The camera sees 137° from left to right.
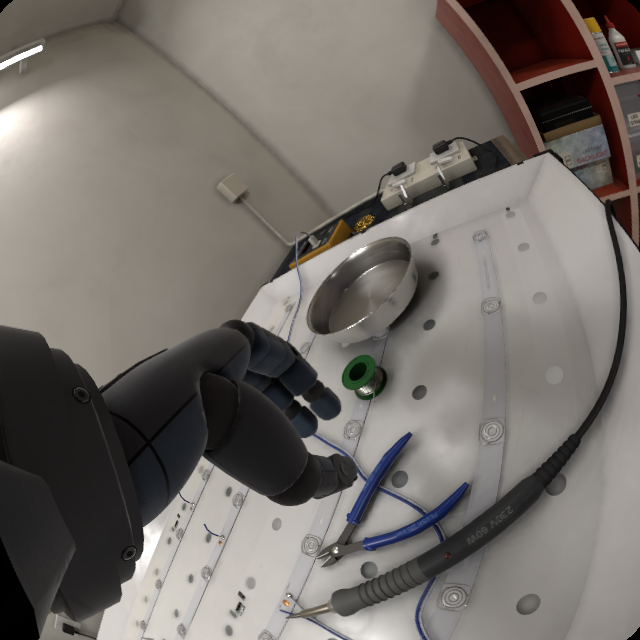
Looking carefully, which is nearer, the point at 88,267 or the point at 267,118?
the point at 88,267

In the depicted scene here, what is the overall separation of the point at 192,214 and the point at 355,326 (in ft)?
2.634

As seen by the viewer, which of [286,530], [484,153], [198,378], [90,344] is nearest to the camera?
[198,378]

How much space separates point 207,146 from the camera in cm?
86.8

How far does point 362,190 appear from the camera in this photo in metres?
1.162

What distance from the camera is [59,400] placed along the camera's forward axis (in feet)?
0.084

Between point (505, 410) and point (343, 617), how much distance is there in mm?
181

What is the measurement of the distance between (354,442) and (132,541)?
20.2 centimetres

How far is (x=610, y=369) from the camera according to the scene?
3.38 inches

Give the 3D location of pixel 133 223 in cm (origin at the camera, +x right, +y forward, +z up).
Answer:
(-56.8, 63.9, 29.4)

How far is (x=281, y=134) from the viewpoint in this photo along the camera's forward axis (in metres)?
1.040

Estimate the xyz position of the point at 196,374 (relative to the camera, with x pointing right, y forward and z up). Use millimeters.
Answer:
(-33, 66, -15)

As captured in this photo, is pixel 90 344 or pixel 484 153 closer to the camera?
pixel 484 153

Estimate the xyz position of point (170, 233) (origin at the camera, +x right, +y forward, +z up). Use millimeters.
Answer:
(-474, 726, 274)

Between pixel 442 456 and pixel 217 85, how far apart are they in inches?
60.33

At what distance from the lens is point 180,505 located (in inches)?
12.25

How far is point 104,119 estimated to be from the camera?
551mm

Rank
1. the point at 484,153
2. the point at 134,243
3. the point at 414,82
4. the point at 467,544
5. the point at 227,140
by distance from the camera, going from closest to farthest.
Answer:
the point at 467,544
the point at 484,153
the point at 134,243
the point at 414,82
the point at 227,140

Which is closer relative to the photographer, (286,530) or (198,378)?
(198,378)

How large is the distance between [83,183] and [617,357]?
109.5 cm

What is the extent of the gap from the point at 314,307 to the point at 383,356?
124mm

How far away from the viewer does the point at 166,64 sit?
2.411 ft

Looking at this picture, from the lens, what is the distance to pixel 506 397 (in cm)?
14.3
